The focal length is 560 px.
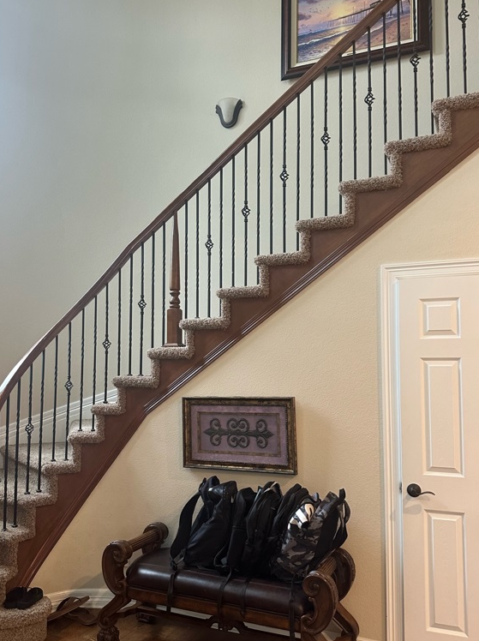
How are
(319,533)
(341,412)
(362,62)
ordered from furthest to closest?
1. (362,62)
2. (341,412)
3. (319,533)

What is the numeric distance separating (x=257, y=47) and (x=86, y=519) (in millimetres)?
3966

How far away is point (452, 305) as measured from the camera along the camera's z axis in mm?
2873

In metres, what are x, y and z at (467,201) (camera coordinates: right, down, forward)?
(1.16, -0.60, 2.92)

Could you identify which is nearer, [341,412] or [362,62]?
[341,412]

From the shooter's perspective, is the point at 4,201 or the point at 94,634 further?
the point at 4,201

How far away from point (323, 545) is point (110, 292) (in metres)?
2.91

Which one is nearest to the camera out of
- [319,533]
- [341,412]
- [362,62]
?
[319,533]

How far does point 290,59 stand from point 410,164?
2.17 m

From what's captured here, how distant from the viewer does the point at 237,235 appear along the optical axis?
458cm

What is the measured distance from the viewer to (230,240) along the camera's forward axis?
15.0 feet

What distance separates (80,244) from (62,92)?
51.8 inches

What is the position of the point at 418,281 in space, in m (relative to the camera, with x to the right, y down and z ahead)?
(0.92, -0.20, 2.94)

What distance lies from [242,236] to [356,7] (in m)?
2.05

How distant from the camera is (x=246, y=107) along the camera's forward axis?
4766mm

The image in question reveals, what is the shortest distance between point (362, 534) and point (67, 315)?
213 centimetres

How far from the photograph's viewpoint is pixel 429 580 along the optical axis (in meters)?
2.79

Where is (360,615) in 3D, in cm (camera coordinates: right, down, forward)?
(63, 154, 291)

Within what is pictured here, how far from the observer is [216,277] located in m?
4.64

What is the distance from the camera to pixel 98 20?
4.99 meters

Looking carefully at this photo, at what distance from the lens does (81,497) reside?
343 centimetres

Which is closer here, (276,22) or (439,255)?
(439,255)

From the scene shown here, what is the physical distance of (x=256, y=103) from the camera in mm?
4743
